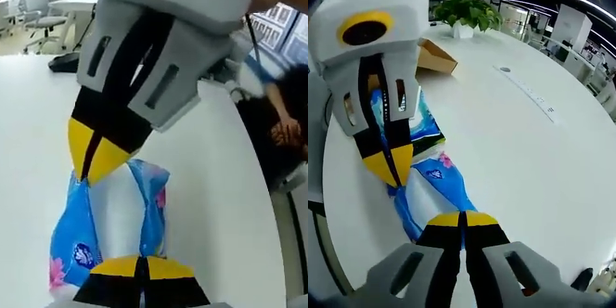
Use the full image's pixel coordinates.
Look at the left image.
* **nearest to cam (the surface at (142, 3)|the soft blue tissue pack at (107, 222)):** the surface at (142, 3)
* **farther from lens, the surface at (216, 256) or the surface at (159, 121):** the surface at (216, 256)
* **the surface at (201, 115) distance to camera:** 36.6cm
* **depth of the surface at (20, 279):** 12.4cm
* **range to the surface at (265, 108):** 79.6cm
* **measured distance the surface at (265, 108) to the soft blue tissue pack at (107, 222):** 88.1cm
